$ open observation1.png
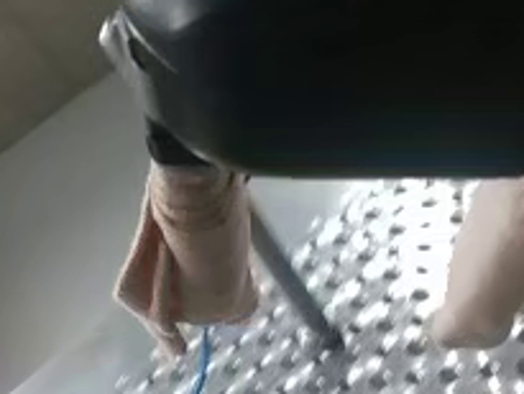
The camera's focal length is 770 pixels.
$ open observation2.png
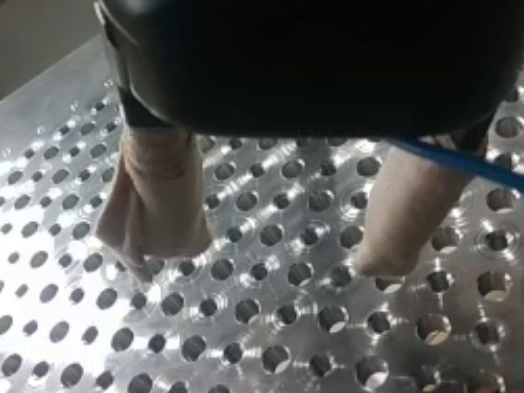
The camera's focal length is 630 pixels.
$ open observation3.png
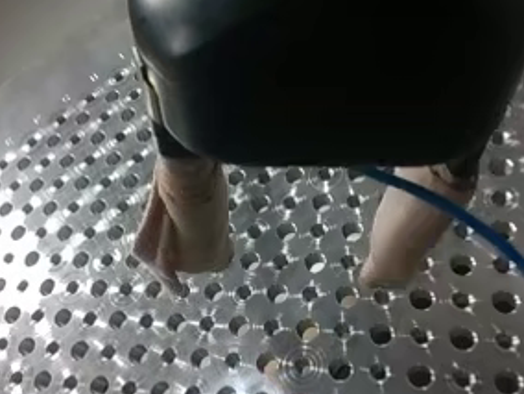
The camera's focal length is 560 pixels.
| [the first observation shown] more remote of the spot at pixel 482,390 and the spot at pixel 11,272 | the spot at pixel 11,272 |
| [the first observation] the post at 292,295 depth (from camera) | 0.30m |
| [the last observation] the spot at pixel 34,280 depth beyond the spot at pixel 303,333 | 0.05m |
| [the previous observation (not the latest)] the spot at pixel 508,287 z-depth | 0.17m |
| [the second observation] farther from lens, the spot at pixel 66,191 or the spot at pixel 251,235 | the spot at pixel 66,191 |
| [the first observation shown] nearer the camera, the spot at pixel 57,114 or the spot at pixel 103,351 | the spot at pixel 103,351 |
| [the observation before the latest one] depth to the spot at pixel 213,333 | 0.19m |
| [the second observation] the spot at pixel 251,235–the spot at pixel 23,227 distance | 0.11m |
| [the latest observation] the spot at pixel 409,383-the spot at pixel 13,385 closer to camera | the spot at pixel 409,383 |
